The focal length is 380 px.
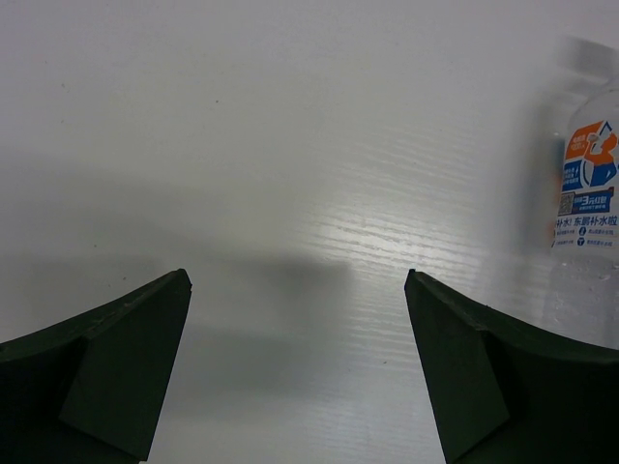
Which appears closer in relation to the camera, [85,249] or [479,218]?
[85,249]

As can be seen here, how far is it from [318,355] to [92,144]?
15.6 centimetres

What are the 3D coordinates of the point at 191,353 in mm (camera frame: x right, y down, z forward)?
(-61, 61, 190)

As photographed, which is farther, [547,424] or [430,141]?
[430,141]

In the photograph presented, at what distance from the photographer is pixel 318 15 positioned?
0.201 metres

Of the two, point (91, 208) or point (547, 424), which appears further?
point (91, 208)

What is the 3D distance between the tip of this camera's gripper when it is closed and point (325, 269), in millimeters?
52

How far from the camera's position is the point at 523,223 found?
21.5cm

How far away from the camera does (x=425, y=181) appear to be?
8.19 inches

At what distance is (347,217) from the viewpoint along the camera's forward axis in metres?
0.202

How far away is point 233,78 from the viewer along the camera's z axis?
19.5 centimetres

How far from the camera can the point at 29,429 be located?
67mm

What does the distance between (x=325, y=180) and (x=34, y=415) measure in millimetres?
157

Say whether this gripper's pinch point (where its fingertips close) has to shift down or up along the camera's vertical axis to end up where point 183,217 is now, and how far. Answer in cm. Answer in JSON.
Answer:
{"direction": "up", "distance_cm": 2.6}

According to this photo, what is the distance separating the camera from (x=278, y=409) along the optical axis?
195 millimetres

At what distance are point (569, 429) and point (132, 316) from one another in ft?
0.328

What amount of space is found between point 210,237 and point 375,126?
0.346 feet

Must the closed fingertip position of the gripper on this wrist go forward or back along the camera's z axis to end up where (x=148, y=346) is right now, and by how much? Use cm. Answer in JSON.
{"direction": "back", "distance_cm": 3.6}

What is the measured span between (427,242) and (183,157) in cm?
13.6

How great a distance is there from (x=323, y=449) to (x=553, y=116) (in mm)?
227

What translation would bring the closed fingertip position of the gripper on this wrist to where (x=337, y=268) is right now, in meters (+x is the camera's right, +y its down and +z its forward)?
(0.019, 0.000, 0.051)

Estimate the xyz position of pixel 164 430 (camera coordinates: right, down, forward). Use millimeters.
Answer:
(-74, 99, 187)

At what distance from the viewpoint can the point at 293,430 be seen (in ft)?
0.643

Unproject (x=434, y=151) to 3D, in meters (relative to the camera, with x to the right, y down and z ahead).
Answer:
(0.067, -0.045, 0.209)

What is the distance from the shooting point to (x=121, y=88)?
18.8cm
